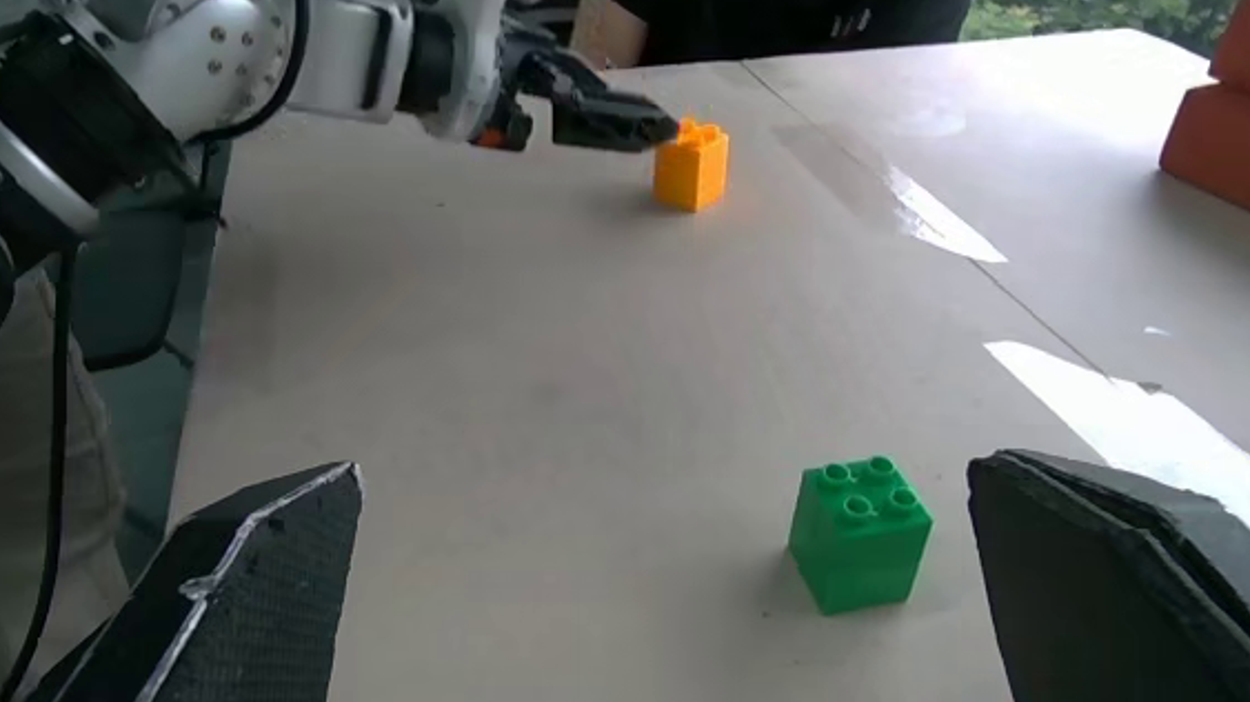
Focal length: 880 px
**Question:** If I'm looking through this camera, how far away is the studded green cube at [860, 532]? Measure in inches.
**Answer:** 10 in, roughly.

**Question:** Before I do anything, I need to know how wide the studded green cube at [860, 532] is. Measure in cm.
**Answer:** That'd be about 5 cm.

